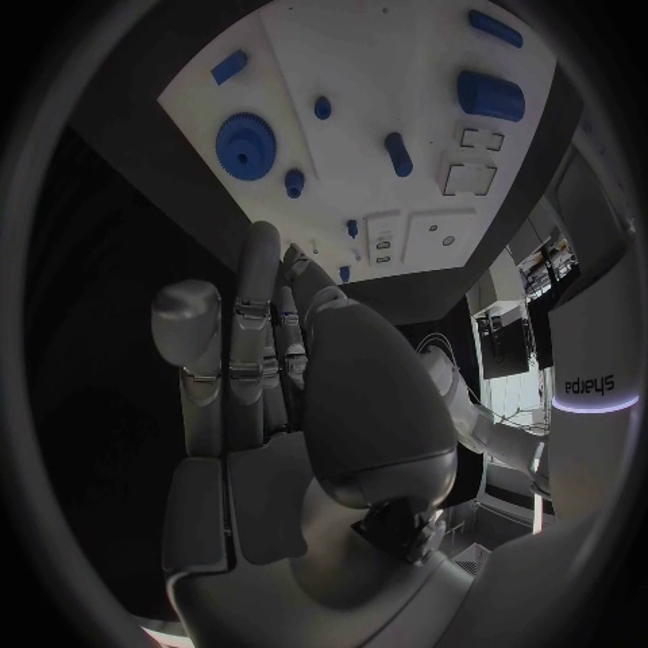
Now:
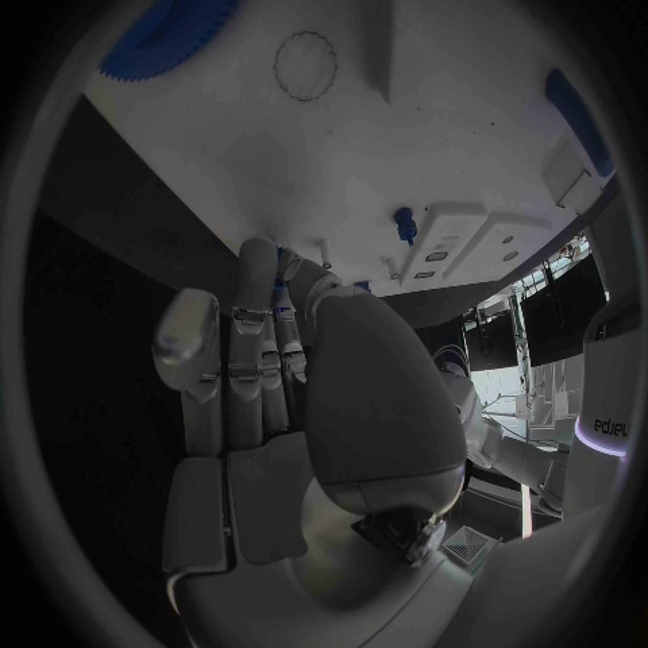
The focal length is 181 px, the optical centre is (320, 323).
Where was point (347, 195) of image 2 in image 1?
[320, 217]
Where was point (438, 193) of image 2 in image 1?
[365, 210]
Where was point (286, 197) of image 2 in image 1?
[294, 220]
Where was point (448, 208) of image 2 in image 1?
[375, 216]
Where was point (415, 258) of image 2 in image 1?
[369, 247]
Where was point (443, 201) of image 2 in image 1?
[371, 213]
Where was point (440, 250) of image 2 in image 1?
[383, 240]
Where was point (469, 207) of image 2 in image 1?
[389, 212]
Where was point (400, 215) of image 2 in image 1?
[349, 224]
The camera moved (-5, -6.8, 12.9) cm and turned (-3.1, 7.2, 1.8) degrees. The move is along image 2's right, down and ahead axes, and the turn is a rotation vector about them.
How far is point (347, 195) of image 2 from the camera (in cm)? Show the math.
Match in image 1: (320, 217)
Lens distortion: too large to triangulate
Estimated depth: about 10.0 cm
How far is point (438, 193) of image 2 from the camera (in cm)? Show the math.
Match in image 1: (365, 210)
Lens distortion: too large to triangulate
Estimated depth: about 9.5 cm
